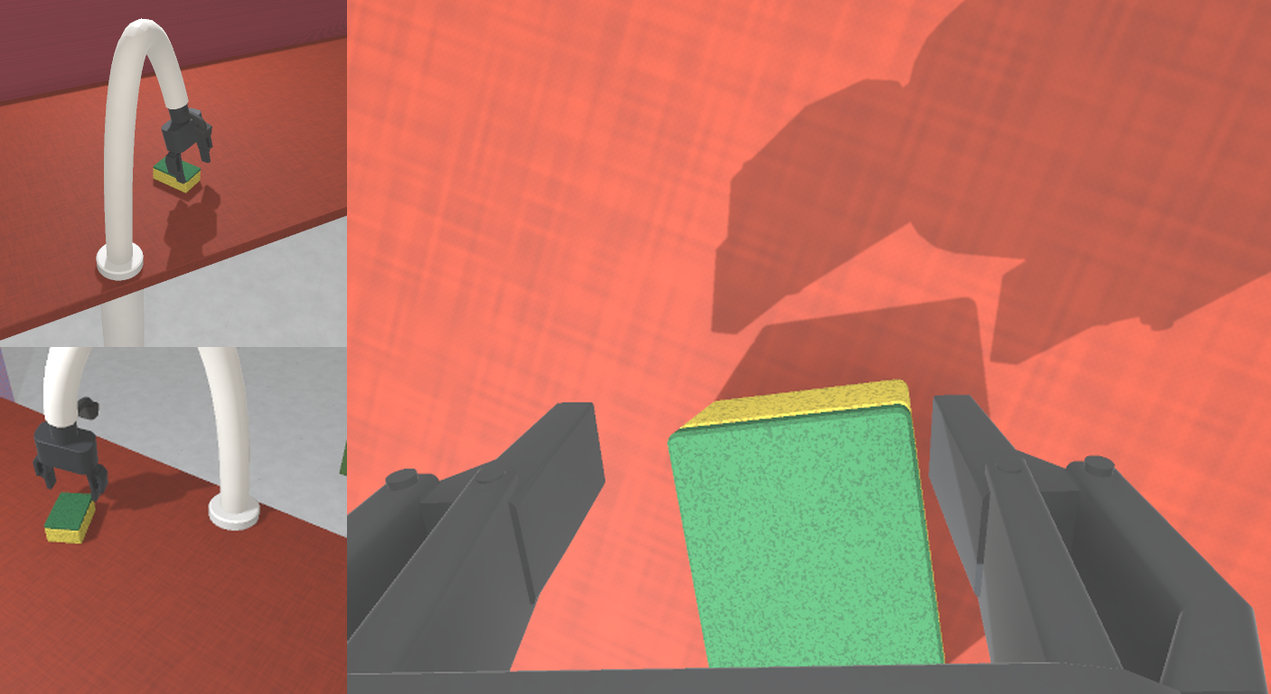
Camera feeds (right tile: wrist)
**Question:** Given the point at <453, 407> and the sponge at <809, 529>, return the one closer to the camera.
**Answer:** the sponge at <809, 529>

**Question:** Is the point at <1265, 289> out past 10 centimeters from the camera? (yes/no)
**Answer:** yes

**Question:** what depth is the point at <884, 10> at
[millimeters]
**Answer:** 159 millimeters

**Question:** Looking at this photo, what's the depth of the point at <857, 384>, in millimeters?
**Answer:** 171 millimeters

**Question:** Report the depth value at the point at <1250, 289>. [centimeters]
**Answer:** 15.6 centimeters

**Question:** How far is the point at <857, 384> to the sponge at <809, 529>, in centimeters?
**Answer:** 4.5 centimeters

